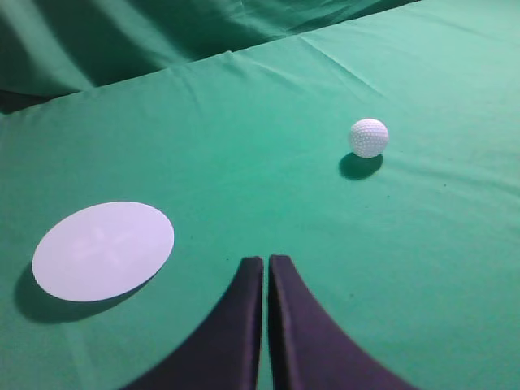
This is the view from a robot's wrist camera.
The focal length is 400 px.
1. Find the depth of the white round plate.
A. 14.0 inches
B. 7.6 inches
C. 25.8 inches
A
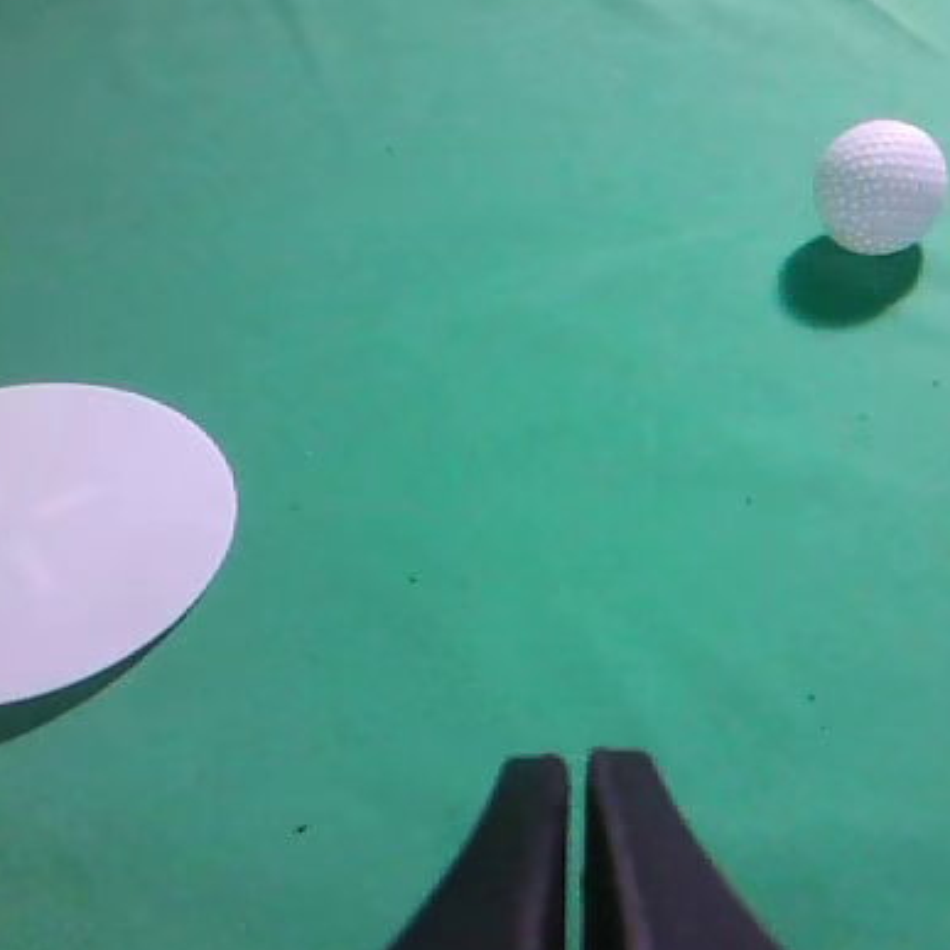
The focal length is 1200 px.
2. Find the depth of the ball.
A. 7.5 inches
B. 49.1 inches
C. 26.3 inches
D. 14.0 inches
D
